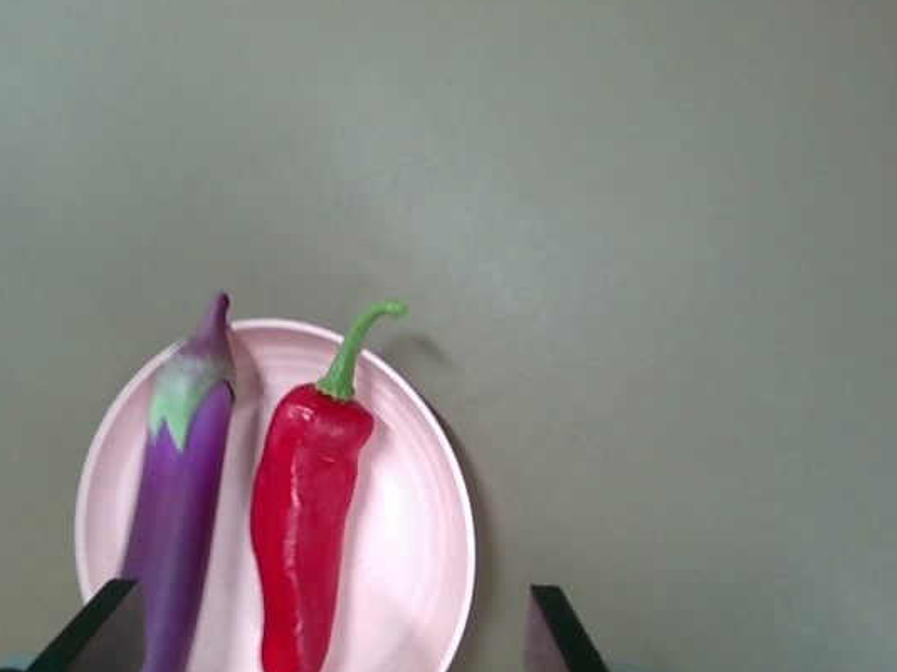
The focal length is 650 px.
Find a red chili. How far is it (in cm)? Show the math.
Position in the image: (304, 538)
Edges: (255, 477), (352, 499)
Size in the image = √((352 - 255)² + (499 - 477)²) = 99 px
Actual size ≈ 4.2 cm
Depth = focal length · actual size / size in the image = 650 · 4.2 / 99 = 27.6 cm
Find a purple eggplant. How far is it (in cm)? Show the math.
Position in the image: (178, 504)
Edges: (129, 527), (210, 541)
Size in the image = √((210 - 129)² + (541 - 527)²) = 82 px
Actual size ≈ 3.5 cm
Depth = focal length · actual size / size in the image = 650 · 3.5 / 82 = 27.7 cm
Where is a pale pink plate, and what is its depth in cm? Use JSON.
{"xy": [414, 538], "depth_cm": 28.8}
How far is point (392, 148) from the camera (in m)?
0.309
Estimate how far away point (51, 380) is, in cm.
36.4
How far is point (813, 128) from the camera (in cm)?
25.4
